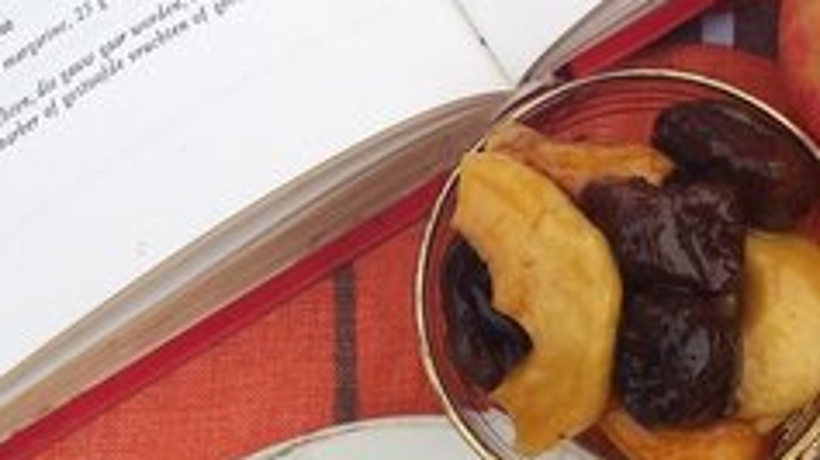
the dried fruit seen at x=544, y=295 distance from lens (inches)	17
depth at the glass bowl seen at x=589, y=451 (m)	0.47
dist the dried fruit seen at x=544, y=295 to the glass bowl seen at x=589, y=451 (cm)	5
